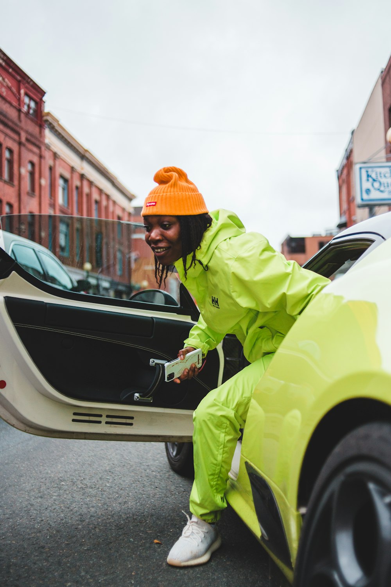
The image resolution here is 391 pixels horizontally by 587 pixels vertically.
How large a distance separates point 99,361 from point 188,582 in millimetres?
1221

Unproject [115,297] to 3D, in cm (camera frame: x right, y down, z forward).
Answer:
(-48, 2, 303)

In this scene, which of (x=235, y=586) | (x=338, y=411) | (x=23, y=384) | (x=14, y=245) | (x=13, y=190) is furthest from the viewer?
(x=13, y=190)

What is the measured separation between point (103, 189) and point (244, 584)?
37.1 meters

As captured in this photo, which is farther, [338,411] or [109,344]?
[109,344]

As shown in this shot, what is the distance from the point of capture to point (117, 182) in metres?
39.2

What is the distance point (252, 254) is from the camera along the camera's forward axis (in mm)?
2002

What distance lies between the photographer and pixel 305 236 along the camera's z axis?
145 feet

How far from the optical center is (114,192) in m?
39.5

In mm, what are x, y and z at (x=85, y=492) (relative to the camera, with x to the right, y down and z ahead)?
(-687, 1242, 3188)

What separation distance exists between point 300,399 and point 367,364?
33 cm

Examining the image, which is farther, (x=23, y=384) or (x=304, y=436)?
(x=23, y=384)

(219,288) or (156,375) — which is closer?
(219,288)

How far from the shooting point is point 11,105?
25.5m

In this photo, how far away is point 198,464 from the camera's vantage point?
2.21 metres

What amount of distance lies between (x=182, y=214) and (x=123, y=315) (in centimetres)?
82

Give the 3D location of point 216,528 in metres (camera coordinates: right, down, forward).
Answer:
(0.09, 1.08, 2.34)

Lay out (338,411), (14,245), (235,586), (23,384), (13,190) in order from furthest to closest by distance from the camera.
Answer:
(13,190) → (14,245) → (23,384) → (235,586) → (338,411)

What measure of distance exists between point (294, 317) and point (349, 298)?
0.76 metres

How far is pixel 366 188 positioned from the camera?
43.0ft

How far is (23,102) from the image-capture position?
26453 millimetres

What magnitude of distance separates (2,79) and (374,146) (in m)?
17.4

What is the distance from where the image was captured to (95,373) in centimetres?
283
